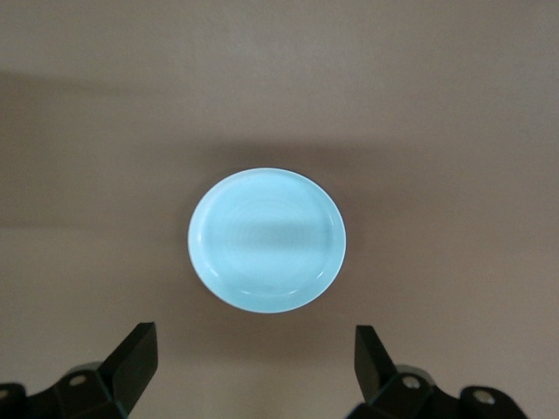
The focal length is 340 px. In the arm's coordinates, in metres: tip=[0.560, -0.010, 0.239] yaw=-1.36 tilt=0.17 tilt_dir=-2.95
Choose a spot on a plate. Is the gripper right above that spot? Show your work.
Plate: at (266, 231)
Spot straight below the gripper: (270, 204)
Error right in the picture: about -0.005 m
Error up in the picture: about -0.034 m
Picture right, in the arm's axes = (cos(yaw), sin(yaw)) = (cos(-1.36), sin(-1.36)) = (0.209, -0.978)
Picture up, in the arm's axes = (-sin(yaw), cos(yaw)) = (0.978, 0.209)
Move = error right * picture right + error up * picture up = -0.005 * (0.209, -0.978) + (-0.034) * (0.978, 0.209) = (-0.034, -0.002) m
New position = tip + move = (0.560, -0.010) + (-0.034, -0.002) = (0.526, -0.012) m
Distance to move = sqrt((-0.034)^2 + (-0.002)^2) = 0.034 m
Lined up (within 0.02 m)? 0.034 >= 0.02, so no
